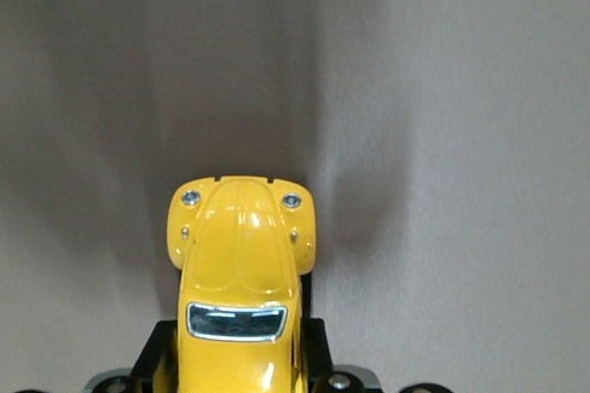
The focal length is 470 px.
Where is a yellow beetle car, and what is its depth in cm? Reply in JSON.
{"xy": [236, 333], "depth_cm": 12.2}
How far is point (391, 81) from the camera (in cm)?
15.0
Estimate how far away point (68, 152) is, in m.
0.160
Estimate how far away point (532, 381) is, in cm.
16.9
